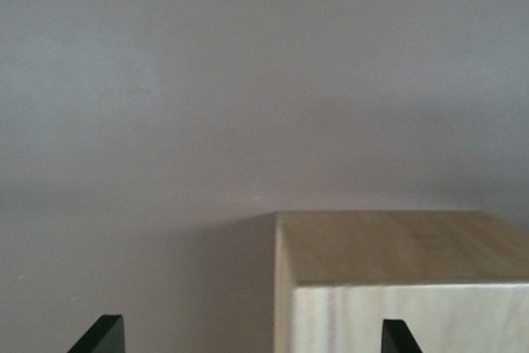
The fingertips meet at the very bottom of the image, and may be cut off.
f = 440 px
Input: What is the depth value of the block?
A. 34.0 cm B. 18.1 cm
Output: A.
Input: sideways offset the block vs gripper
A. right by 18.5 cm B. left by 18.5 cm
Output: A.
